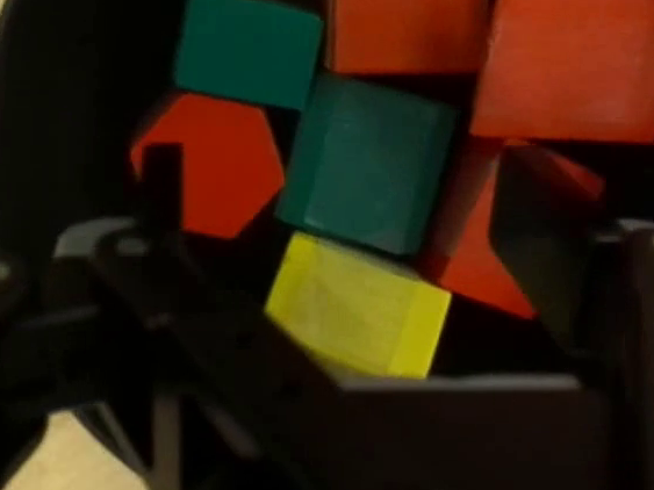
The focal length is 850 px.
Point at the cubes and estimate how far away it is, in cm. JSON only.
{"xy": [367, 165], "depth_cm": 21.1}
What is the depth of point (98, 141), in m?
0.215
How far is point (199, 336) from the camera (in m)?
0.093
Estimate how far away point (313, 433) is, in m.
0.078
